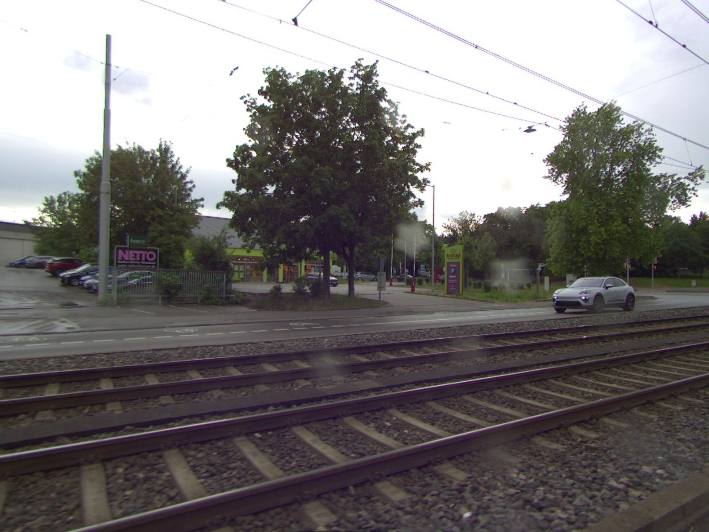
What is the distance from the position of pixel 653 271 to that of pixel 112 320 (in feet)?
264

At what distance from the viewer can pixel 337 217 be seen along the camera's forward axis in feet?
60.7

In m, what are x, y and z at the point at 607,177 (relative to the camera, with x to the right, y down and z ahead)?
(22.76, -7.62, 40.56)

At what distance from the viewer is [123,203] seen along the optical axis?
119 feet

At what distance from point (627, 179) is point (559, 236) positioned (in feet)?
21.8

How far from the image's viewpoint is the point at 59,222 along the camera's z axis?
5382cm

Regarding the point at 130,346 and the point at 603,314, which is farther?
the point at 603,314

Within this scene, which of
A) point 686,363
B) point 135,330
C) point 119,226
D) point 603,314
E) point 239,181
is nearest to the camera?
point 686,363

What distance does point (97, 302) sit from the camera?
20.2 m

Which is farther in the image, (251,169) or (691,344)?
(251,169)

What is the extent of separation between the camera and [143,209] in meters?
33.4

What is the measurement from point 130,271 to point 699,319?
23992 mm

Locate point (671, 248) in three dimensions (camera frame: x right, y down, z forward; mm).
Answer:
(46756, -2485, 66963)

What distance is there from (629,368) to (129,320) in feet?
47.0

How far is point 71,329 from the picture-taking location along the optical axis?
12864mm

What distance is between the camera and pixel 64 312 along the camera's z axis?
15726 mm

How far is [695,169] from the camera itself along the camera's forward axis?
37111mm

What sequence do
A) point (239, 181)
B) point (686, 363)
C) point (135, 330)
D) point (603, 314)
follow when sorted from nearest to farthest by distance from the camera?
point (686, 363)
point (135, 330)
point (603, 314)
point (239, 181)

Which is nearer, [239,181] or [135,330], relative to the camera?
[135,330]

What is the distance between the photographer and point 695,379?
7047mm

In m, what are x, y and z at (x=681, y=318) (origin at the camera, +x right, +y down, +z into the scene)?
(12.38, 1.94, 17.18)

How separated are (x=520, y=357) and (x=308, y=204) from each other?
1526 centimetres

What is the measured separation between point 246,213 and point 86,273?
1806 centimetres
